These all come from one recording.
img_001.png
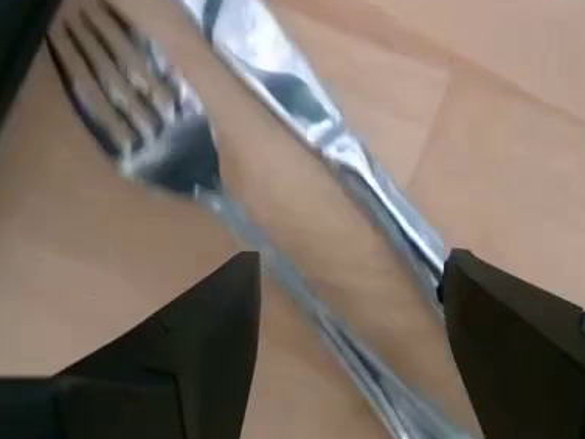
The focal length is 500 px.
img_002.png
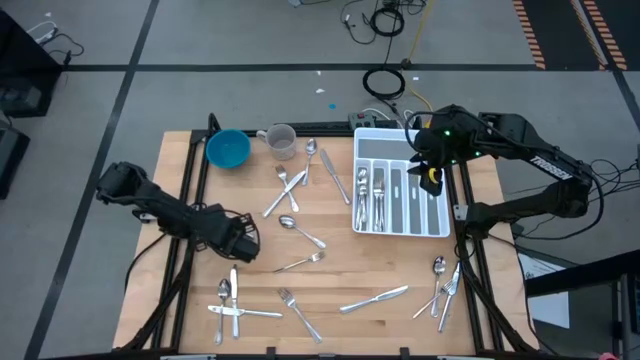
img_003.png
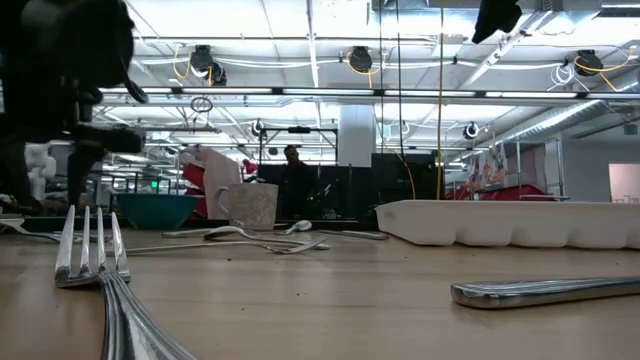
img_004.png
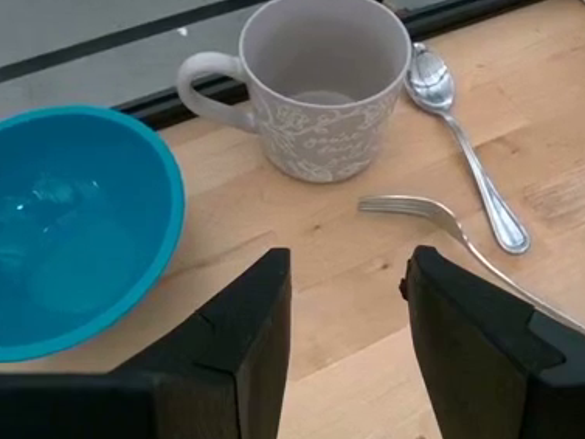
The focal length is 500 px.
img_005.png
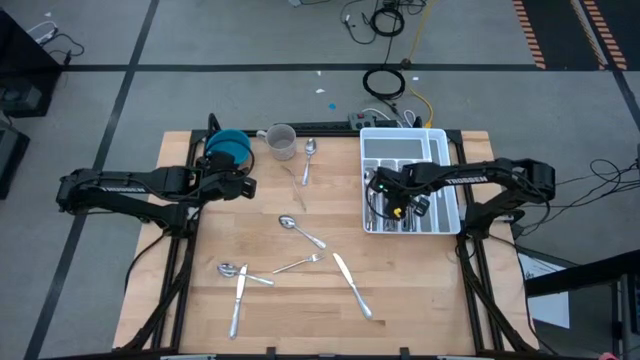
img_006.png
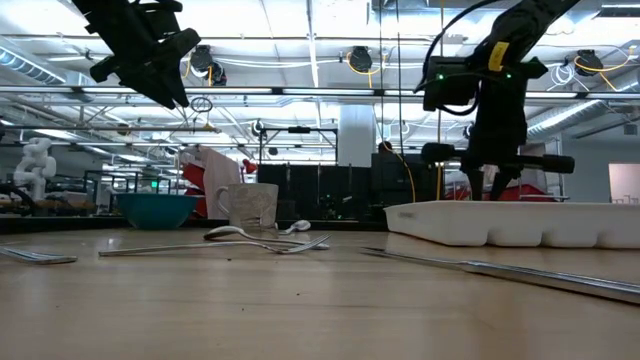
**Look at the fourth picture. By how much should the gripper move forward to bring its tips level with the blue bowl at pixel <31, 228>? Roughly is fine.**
191mm

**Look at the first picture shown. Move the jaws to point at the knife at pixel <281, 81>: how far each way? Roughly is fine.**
left: 16mm; up: 33mm

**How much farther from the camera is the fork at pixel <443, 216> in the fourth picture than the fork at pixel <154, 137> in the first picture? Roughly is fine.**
180mm

